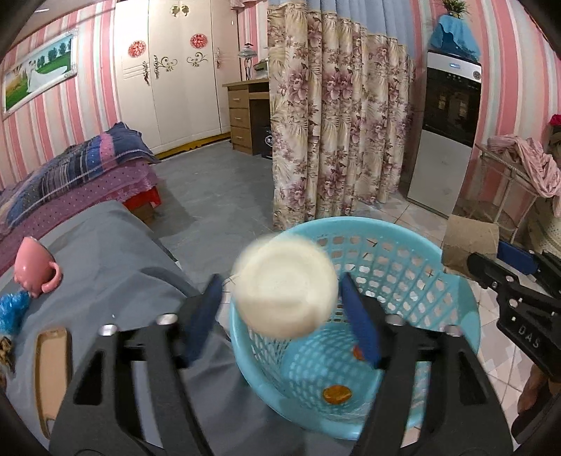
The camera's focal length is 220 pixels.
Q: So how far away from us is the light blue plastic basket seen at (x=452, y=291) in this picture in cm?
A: 17.7 cm
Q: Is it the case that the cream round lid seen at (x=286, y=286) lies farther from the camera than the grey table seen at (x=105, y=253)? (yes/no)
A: no
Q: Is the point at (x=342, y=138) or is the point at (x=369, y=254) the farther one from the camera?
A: the point at (x=342, y=138)
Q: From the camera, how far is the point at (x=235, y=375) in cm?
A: 13.3 cm
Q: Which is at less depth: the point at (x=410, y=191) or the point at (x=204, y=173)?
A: the point at (x=410, y=191)
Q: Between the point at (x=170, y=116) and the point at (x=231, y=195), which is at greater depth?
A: the point at (x=170, y=116)
